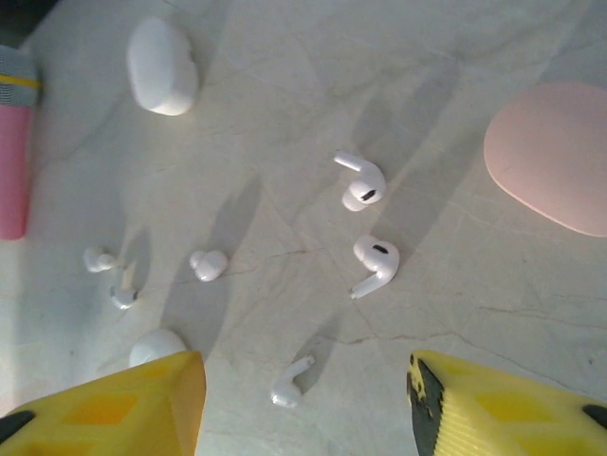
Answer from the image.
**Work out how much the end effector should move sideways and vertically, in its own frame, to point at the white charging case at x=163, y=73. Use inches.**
In the gripper's frame, pointing the fingers straight at the white charging case at x=163, y=73 calls for a shift of 3.3 inches left and 2.3 inches up.

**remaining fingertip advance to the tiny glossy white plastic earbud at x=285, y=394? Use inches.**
The tiny glossy white plastic earbud at x=285, y=394: 2.9 inches.

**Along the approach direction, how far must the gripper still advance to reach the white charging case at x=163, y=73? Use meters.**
0.172 meters from the fingertips.

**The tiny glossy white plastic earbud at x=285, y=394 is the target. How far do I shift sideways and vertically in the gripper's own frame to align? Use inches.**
The sideways and vertical offset from the gripper's axis to the tiny glossy white plastic earbud at x=285, y=394 is 0.4 inches left and 3.8 inches down.

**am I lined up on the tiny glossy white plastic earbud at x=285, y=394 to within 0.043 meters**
No.

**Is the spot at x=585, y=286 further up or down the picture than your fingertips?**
In the picture, the spot at x=585, y=286 appears further up.

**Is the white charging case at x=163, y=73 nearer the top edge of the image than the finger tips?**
Yes.

